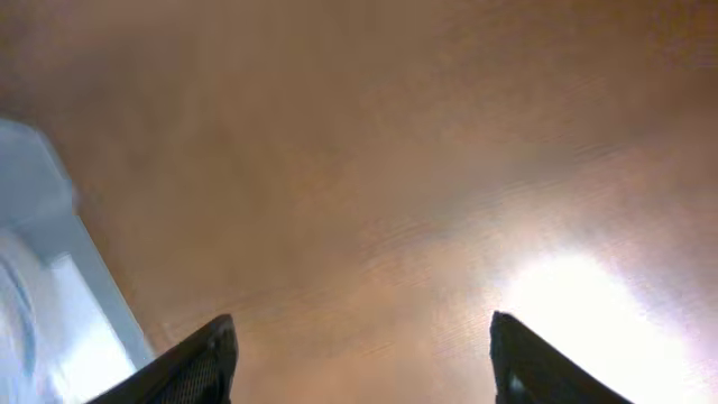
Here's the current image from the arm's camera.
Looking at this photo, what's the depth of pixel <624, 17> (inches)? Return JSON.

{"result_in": 12.2}

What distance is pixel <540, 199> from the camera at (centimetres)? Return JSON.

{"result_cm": 31.8}

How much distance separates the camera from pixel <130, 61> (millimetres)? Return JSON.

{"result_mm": 309}

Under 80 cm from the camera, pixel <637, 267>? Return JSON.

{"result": true}

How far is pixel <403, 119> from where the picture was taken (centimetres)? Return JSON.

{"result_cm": 31.4}

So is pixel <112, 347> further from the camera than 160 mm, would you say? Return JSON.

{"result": true}

